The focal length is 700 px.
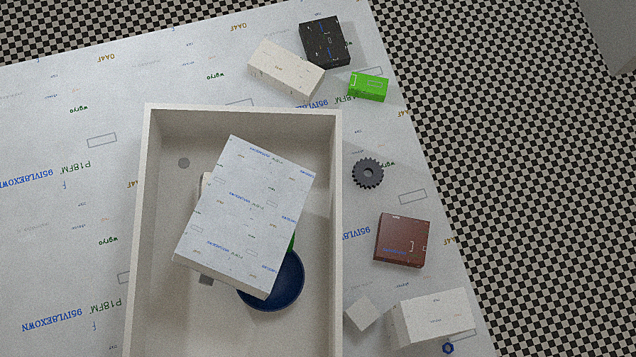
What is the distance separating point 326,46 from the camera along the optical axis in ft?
4.007

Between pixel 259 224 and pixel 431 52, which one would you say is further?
pixel 431 52

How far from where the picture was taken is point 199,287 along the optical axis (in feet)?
3.629

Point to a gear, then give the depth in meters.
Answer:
(369, 166), 1.174 meters

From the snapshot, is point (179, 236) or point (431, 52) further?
point (431, 52)

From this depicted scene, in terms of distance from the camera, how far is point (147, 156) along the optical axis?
41.42 inches

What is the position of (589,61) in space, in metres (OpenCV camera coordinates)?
(0.878, -0.380, 2.280)

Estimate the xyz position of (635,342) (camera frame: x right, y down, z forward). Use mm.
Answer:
(908, 470, 2015)

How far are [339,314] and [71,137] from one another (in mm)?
540

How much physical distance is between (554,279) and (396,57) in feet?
2.720

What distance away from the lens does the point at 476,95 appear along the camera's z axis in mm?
2217

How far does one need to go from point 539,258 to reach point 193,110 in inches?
53.19

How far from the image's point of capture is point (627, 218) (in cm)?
212.6

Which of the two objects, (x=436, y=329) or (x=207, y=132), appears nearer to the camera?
(x=436, y=329)

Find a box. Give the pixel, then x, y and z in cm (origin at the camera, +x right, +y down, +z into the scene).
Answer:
(401, 240), at (13.3, 9.9, 112.4)

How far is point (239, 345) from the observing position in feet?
3.556

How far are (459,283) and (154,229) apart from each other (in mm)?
498

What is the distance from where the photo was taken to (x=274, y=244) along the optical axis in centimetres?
100.6

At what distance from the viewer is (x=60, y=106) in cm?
118.4
